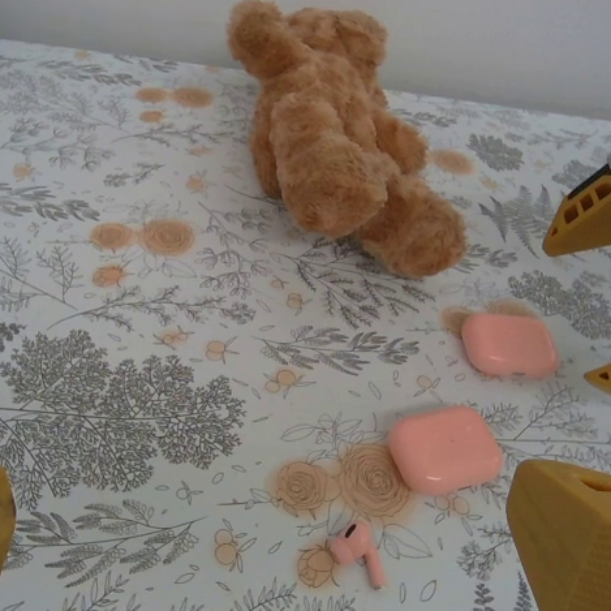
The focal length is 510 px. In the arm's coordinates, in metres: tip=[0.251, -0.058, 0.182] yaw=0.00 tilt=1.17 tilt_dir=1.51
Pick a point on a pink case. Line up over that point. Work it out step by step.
Pink case: pixel (444, 448)
Going straight down, the gripper lands: below the image
Offset right in the image ≈ 0.123 m
Offset up in the image ≈ 0.087 m
Image right, in the arm's axes = (cos(yaw), sin(yaw)) = (cos(0.00), sin(0.00)) = (1.000, 0.000)
Image up, in the arm's axes = (-sin(yaw), cos(yaw)) = (0.000, 1.000)
Move = offset right · image right + offset up · image up = 0.123 · (1.000, 0.000) + 0.087 · (0.000, 1.000) = (0.123, 0.087) m
New position = tip + move = (0.251, -0.058) + (0.123, 0.087) = (0.374, 0.029) m
Distance to move = √(0.123² + 0.087²) = 0.151 m
Already lined up (within 0.02 m)? 0.151 ≥ 0.02, so no
